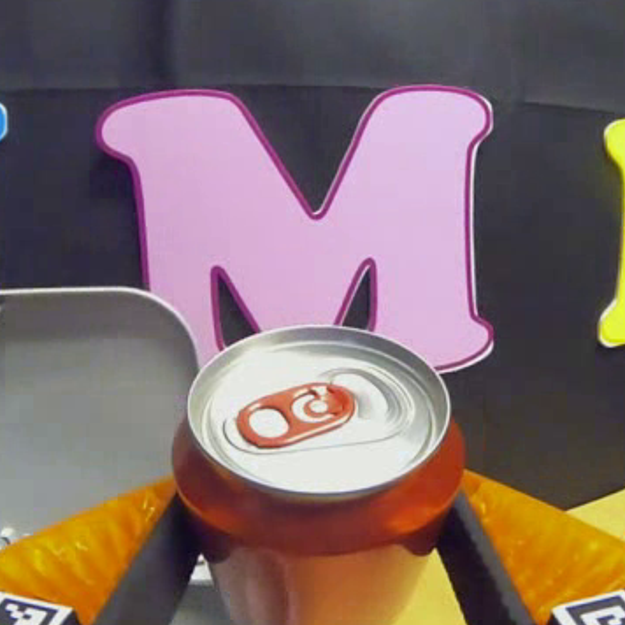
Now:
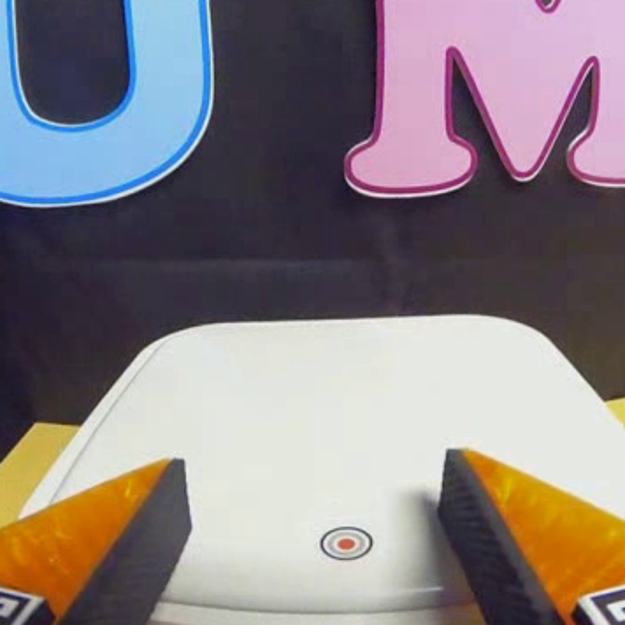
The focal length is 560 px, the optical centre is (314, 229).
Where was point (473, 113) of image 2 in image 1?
[242, 324]
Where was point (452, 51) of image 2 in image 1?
[216, 270]
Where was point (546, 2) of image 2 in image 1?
[315, 208]
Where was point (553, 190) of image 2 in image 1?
hidden
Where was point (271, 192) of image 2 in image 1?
hidden
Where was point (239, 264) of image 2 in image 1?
hidden
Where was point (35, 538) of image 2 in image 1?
on the gripper
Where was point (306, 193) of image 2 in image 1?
hidden
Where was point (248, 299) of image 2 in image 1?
hidden
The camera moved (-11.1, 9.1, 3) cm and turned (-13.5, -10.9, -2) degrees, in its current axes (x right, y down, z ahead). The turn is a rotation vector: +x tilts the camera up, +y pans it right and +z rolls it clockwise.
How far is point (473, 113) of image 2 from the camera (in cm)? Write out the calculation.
Match in image 1: (242, 324)
Lens distortion: too large to triangulate
Estimated depth ≈ 46.5 cm
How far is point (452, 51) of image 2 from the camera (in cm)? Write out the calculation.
Match in image 1: (216, 270)
Lens distortion: too large to triangulate
Estimated depth ≈ 44.0 cm
